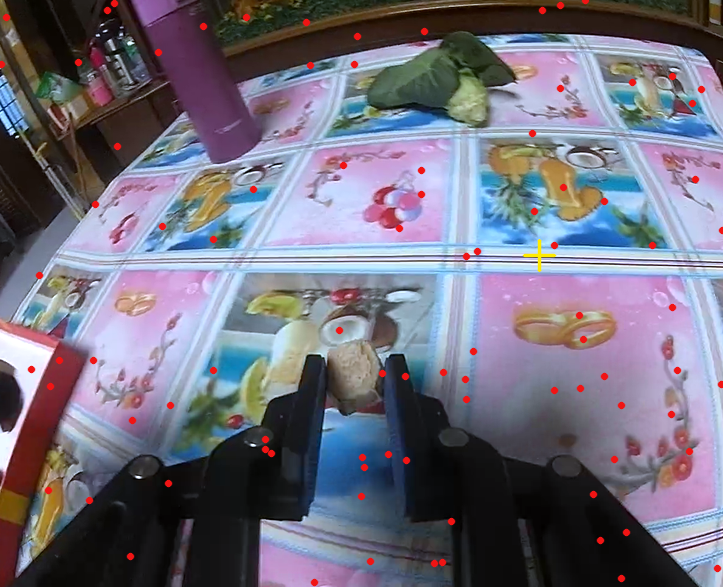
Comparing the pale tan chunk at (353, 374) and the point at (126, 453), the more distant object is the point at (126, 453).
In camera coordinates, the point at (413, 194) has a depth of 25.0 cm.
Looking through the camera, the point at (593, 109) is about 27.4 cm away.
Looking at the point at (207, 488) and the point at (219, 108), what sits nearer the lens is the point at (207, 488).
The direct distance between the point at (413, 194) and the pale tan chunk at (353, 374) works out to 16.3 cm.
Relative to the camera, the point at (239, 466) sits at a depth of 6.9 cm.
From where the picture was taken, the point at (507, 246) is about 20.0 cm away.
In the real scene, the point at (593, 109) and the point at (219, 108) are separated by 36.9 cm, point to point.
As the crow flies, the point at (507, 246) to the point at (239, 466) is 18.1 cm.
